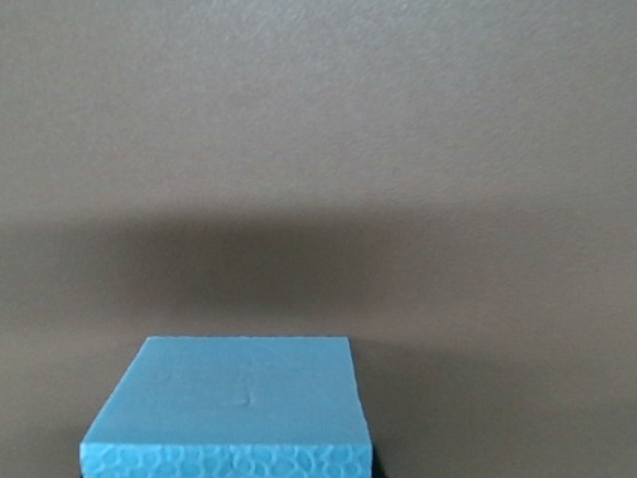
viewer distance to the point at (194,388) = 13.8 centimeters
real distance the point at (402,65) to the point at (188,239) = 7.3 centimeters
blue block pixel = (231,462)
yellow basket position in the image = no yellow basket visible
